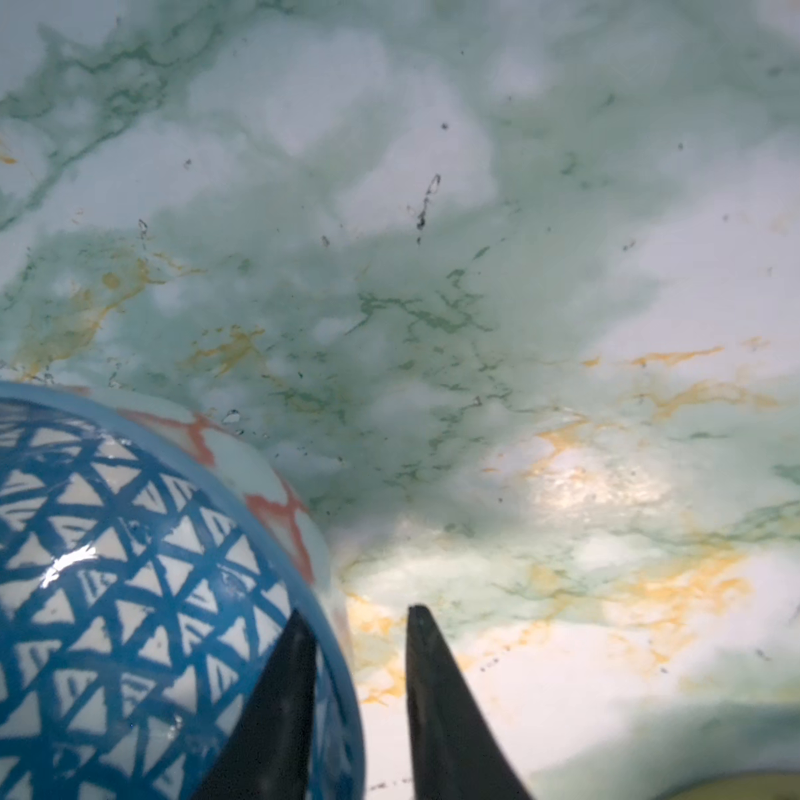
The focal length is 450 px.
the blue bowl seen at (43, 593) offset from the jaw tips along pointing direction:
0.025 m
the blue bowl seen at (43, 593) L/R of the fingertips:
Left
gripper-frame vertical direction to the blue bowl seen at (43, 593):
Down
